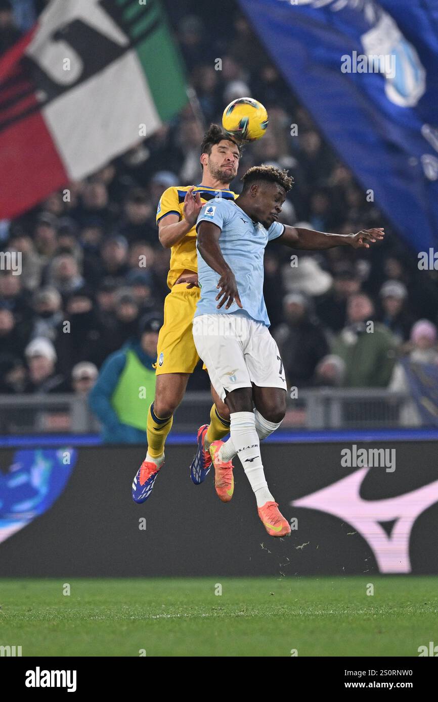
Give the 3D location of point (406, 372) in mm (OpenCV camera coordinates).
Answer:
(1847, 216, 10383)

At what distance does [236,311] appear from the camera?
6.70 metres

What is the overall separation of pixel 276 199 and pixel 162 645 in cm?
287

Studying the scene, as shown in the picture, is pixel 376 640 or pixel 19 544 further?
pixel 19 544

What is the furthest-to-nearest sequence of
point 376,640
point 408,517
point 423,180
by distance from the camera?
point 423,180
point 408,517
point 376,640

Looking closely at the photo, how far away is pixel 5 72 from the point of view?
46.8 ft

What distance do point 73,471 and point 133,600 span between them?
202 cm

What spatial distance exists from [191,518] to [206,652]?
13.4 feet

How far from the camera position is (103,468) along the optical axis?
9.52 meters

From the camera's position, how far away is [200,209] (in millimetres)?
6582

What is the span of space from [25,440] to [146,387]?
4.16 feet

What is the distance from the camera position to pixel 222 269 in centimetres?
627

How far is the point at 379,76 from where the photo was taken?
523 inches

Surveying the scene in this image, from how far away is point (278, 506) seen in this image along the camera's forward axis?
9500 mm

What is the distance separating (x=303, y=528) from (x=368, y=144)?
19.1 ft

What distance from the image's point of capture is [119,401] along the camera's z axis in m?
9.88

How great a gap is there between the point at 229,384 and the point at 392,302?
6.04 metres

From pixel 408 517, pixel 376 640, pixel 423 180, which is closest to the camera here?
pixel 376 640

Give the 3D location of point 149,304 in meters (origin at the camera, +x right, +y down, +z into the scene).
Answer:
(-0.80, -0.54, 12.14)

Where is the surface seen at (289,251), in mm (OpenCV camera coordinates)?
(872, -1234, 13055)

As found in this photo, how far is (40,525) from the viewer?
9508 millimetres
